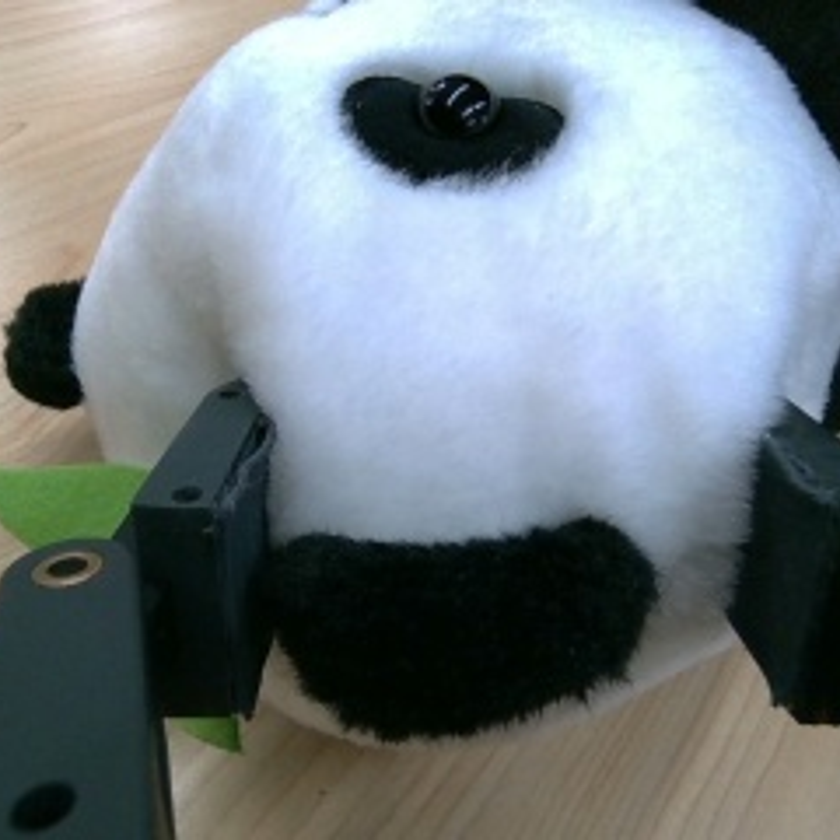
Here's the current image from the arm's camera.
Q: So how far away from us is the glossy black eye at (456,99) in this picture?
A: The camera sees the glossy black eye at (456,99) at a depth of 10.1 cm.
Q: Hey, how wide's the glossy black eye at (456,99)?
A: The width across the glossy black eye at (456,99) works out to 1.0 cm.
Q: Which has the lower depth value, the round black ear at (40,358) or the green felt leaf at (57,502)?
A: Of the round black ear at (40,358) and the green felt leaf at (57,502), nearest the camera position is the green felt leaf.
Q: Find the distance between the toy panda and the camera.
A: The scene depth at the toy panda is 9.5 cm.
